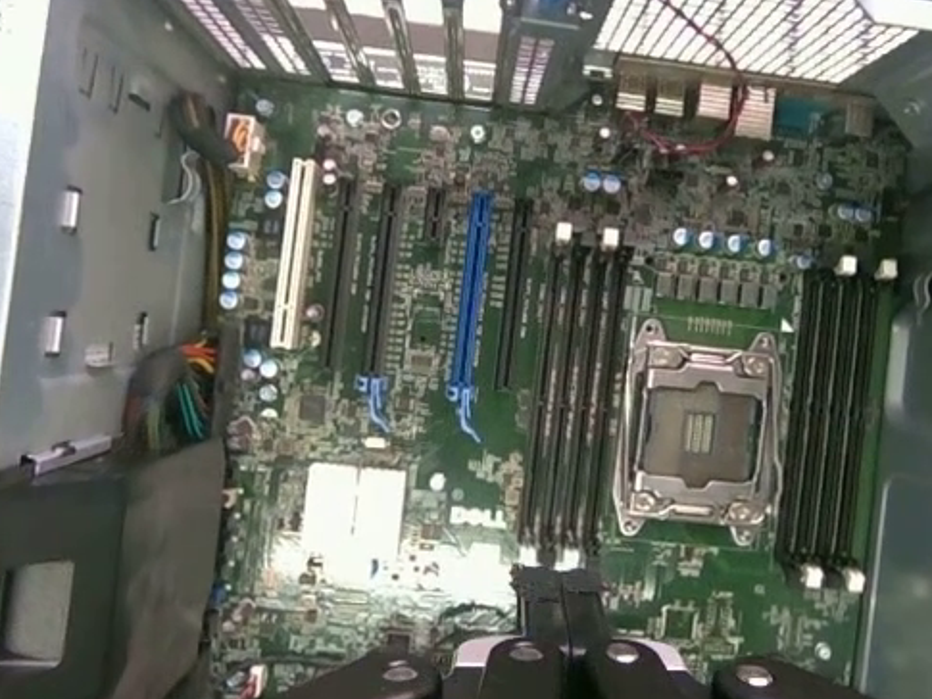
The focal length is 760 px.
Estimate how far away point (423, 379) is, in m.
0.355
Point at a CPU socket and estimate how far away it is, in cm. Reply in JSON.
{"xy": [698, 440], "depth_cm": 36.1}
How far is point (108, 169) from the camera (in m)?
0.252
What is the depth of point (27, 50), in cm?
20.6
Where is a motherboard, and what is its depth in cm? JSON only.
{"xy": [573, 338], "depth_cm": 35.9}
